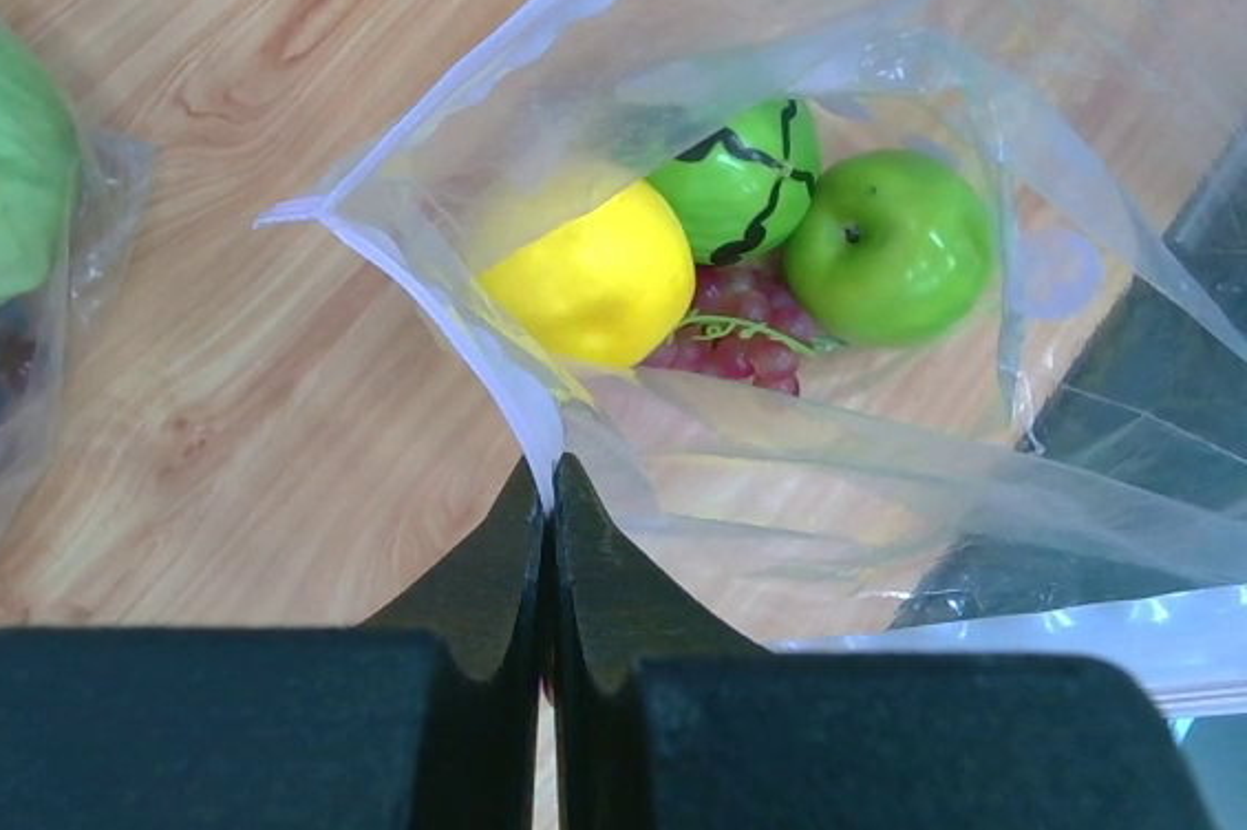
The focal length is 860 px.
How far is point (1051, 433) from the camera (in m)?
0.396
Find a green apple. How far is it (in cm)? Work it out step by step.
Pixel: (890, 254)
Edges: (818, 321), (961, 178)
Span in pixels = √((961 − 818)² + (321 − 178)²) = 202 px
Actual span ≈ 7.7 cm
Distance from the camera = focal length × actual span ÷ span in pixels = 860 × 7.7 ÷ 202 = 32.8 cm
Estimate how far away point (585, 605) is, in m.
0.085
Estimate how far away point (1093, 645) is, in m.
0.373
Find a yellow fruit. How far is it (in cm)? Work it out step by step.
Pixel: (601, 288)
Edges: (532, 335), (684, 238)
Span in pixels = √((684 − 532)² + (335 − 238)²) = 180 px
Actual span ≈ 5.9 cm
Distance from the camera = focal length × actual span ÷ span in pixels = 860 × 5.9 ÷ 180 = 28.2 cm
